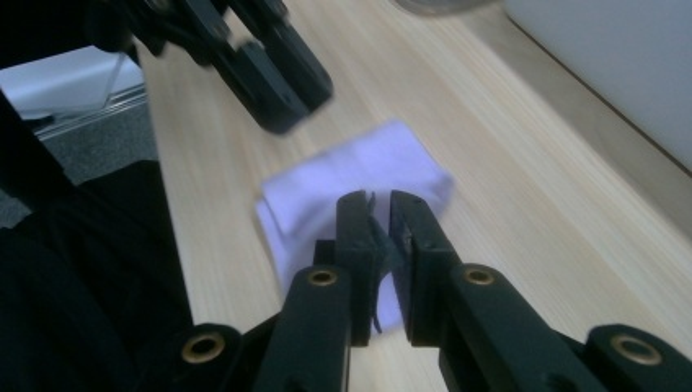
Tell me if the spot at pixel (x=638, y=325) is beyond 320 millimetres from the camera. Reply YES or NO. NO
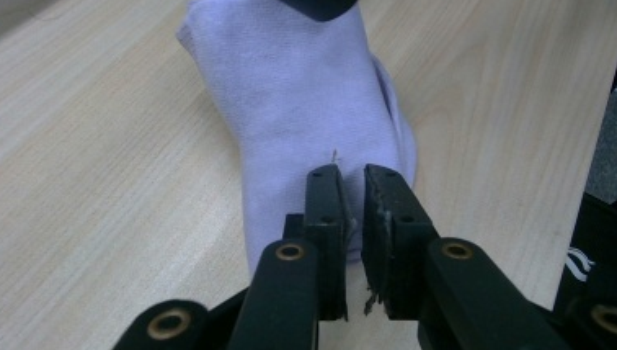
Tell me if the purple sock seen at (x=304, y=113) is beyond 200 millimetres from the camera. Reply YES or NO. NO
